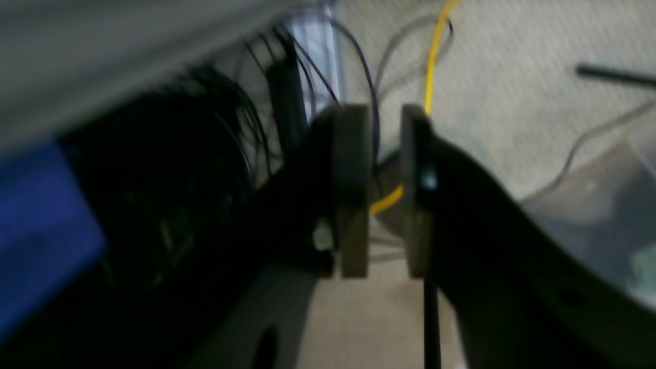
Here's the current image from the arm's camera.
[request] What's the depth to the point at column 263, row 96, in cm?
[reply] 69.9 centimeters
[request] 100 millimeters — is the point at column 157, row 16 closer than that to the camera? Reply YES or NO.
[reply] NO
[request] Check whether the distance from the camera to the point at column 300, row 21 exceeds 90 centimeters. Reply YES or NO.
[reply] NO
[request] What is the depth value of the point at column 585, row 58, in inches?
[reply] 22.2 inches
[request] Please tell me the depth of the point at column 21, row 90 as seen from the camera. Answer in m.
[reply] 0.154 meters
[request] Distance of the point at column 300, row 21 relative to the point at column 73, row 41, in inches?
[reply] 18.1 inches
